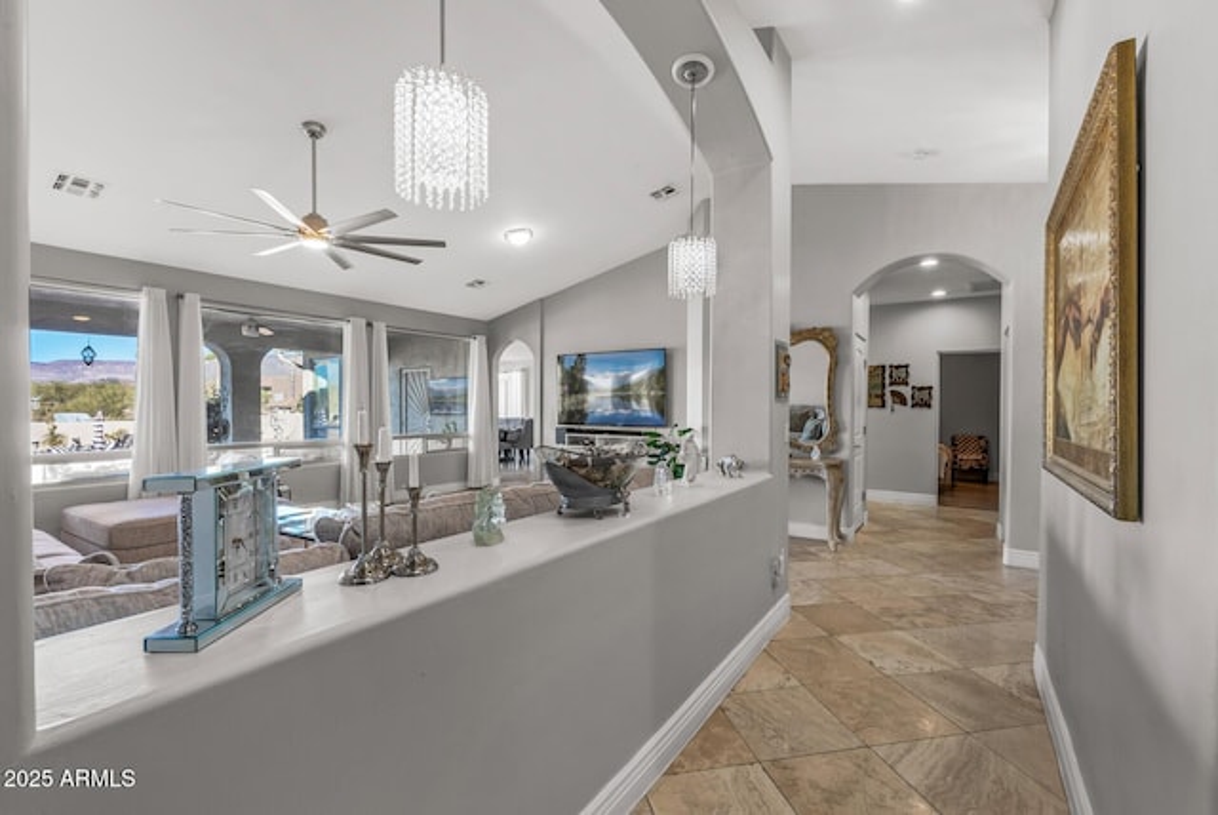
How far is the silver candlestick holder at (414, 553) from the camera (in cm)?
129.0
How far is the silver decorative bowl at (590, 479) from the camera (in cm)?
189.3
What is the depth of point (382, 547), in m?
1.255
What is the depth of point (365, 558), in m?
1.218
